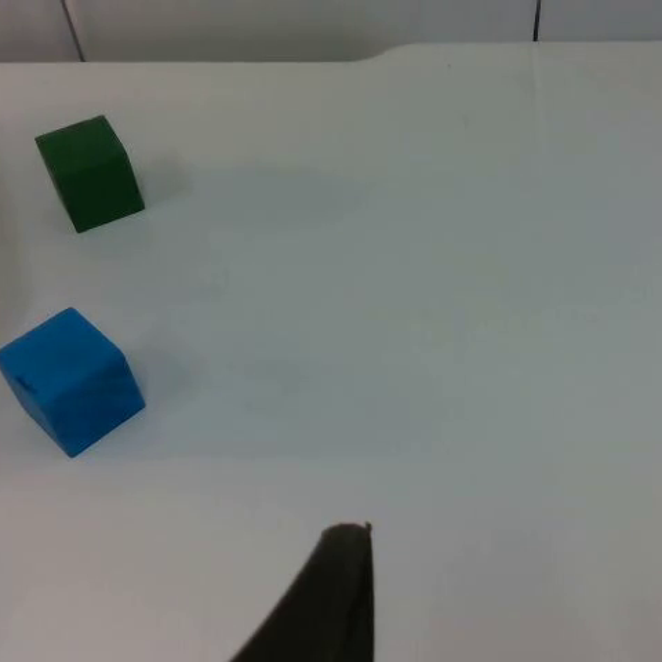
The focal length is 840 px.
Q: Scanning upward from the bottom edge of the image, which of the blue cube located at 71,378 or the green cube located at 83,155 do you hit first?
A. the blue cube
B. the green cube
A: A. the blue cube
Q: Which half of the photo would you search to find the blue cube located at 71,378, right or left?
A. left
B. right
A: A. left
